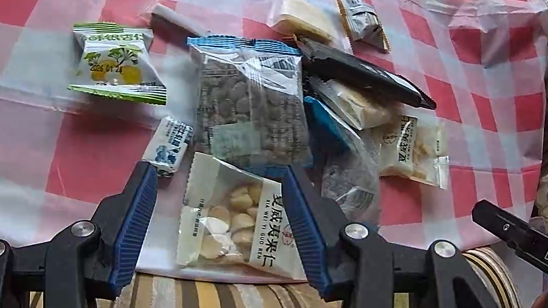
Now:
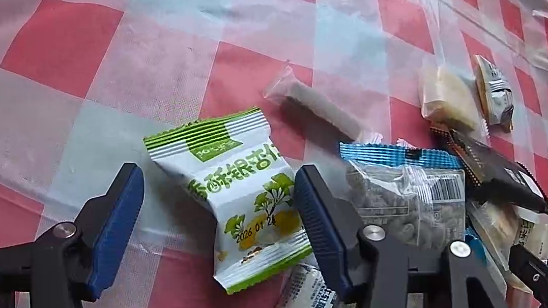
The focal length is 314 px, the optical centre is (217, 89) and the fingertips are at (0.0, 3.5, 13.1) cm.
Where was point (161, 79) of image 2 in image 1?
[71, 12]
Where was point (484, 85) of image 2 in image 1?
[344, 11]
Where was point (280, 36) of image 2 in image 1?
out of view
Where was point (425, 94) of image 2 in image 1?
[272, 13]
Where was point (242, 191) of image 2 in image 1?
[104, 44]
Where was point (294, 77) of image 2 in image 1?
[158, 3]
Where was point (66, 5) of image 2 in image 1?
out of view
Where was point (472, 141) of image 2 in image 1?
[321, 44]
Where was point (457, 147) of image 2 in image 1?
[300, 43]
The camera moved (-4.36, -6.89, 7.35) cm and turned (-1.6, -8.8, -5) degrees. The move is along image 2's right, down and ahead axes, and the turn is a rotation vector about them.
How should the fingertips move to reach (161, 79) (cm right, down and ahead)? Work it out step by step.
Match in image 1: (71, 12)
Lens distortion: too large to triangulate
Depth by eye ≈ 15.8 cm
Right of the camera = (x - centre x) * depth / focal length = (161 - 217) * 15.8 / 314 = -2.8 cm
Down from the camera = (y - centre y) * depth / focal length = (79 - 89) * 15.8 / 314 = -0.5 cm
From the fingertips = (right, down, depth) - fingertips = (-2.8, -0.5, 15.8) - (0.0, 3.5, 13.1) = (-2.8, -4.0, 2.7) cm
Between the fingers? no
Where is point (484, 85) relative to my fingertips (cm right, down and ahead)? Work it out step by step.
Match in image 1: (344, 11)
Lens distortion: too large to triangulate
Depth by eye ≈ 18.7 cm
Right of the camera ≈ 21.7 cm
Down from the camera ≈ -0.3 cm
From the fingertips = (right, down, depth) - fingertips = (21.7, -0.3, 18.7) - (0.0, 3.5, 13.1) = (21.7, -3.8, 5.6) cm
Between the fingers? no
